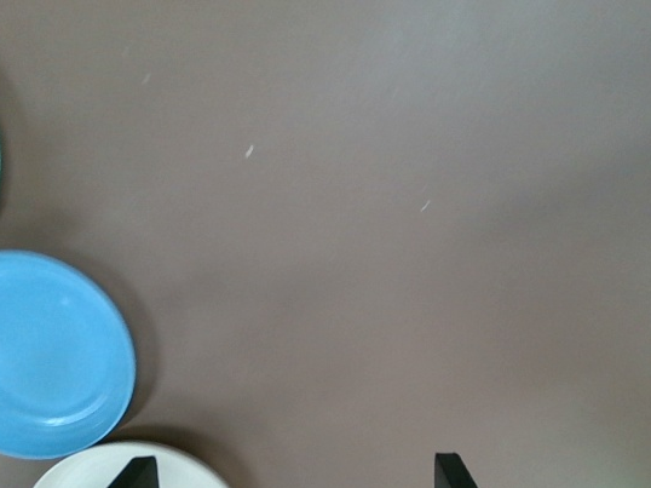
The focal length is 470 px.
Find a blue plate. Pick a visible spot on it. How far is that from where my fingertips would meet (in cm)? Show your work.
Where the fingertips would meet: at (297, 463), depth ≈ 16.4 cm
Blue plate: at (36, 351), depth ≈ 43.0 cm
Ahead = object depth - fingertip depth = 43.0 - 16.4 = 26.6 cm
Right of the fingertips ≈ -26.0 cm
Down from the fingertips ≈ -0.5 cm
Total distance = √(ahead² + right² + down²) = √(26.6² + (-26.0)² + (-0.5)²) = 37.2 cm
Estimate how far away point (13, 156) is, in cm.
39.3
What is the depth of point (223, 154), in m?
0.39
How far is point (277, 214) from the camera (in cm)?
40.7
